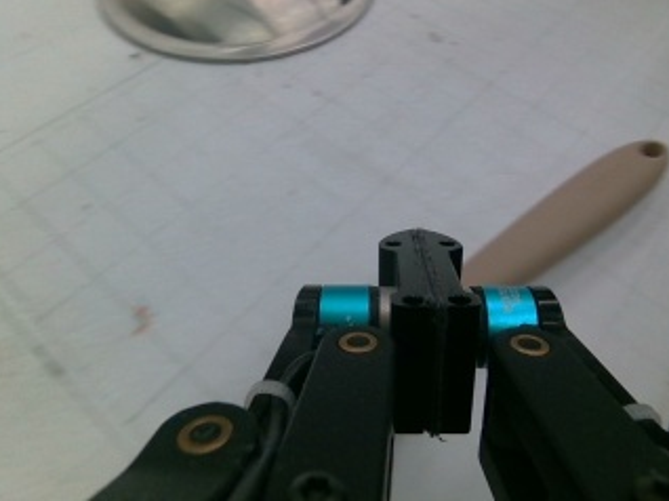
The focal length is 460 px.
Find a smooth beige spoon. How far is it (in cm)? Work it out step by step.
Location: (600, 192)
Edges: (550, 195), (584, 240)
Size in the image = √((584 - 550)² + (240 - 195)²) = 56 px
True size ≈ 2.1 cm
Distance from the camera = focal length · true size / size in the image = 460 · 2.1 / 56 = 17.2 cm
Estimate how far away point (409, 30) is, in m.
0.235
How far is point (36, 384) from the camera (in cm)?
13.3
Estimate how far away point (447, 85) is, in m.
0.214
